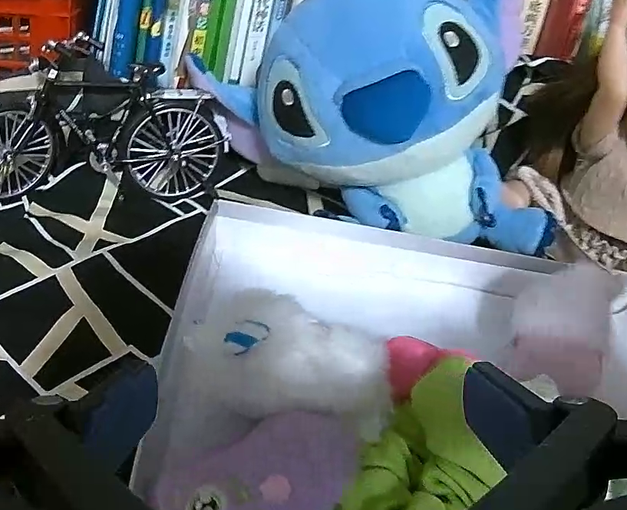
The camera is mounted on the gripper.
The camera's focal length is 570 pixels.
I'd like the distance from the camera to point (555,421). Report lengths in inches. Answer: It's about 4.0 in away.
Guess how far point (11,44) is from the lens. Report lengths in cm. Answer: It's roughly 32.1 cm from the lens.
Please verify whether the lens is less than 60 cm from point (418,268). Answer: Yep
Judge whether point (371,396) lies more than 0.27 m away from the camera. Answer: Nope
